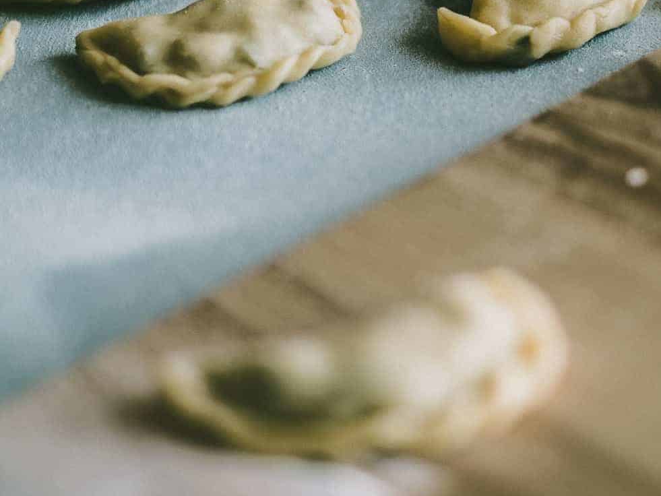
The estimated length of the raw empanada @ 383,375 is 0.10 m.
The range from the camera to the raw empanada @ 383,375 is 0.45 m.
